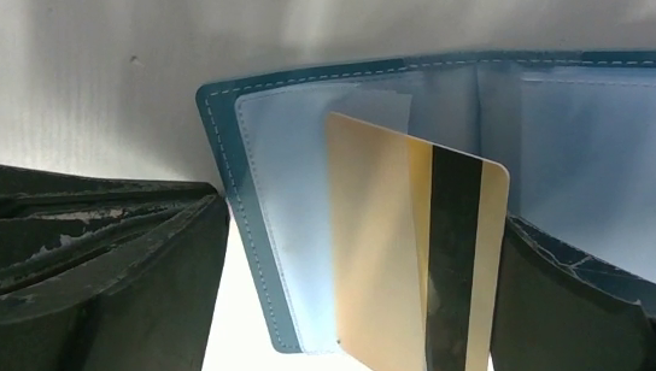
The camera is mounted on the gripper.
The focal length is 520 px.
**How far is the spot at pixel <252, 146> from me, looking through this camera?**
Maybe 0.156 meters.

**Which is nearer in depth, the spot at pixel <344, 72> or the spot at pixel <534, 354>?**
The spot at pixel <534, 354> is closest.

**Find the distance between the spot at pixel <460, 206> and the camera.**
About 0.122 meters.

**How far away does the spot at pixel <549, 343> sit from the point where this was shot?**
0.090 meters from the camera.

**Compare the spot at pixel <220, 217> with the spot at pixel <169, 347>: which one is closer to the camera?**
The spot at pixel <169, 347>, by the look of it.

